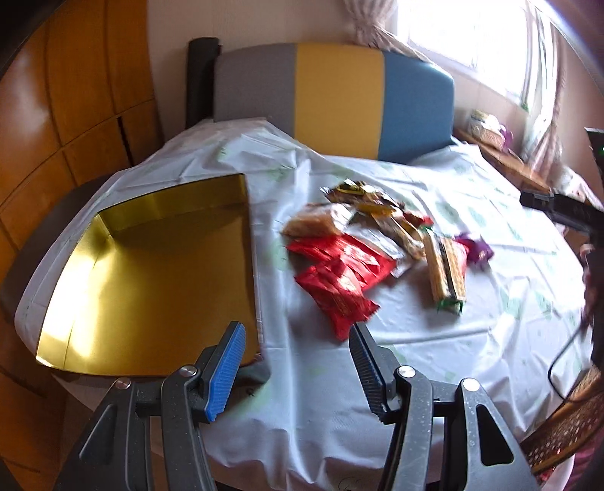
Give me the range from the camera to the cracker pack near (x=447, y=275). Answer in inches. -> approximately 8.6 in
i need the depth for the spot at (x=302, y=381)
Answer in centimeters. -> approximately 17.7 cm
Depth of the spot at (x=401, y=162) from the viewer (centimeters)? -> approximately 91.3 cm
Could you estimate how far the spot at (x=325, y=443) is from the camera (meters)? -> approximately 0.140 m
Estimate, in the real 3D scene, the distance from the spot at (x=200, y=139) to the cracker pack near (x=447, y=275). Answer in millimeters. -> approximately 737 mm
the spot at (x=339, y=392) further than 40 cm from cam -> no
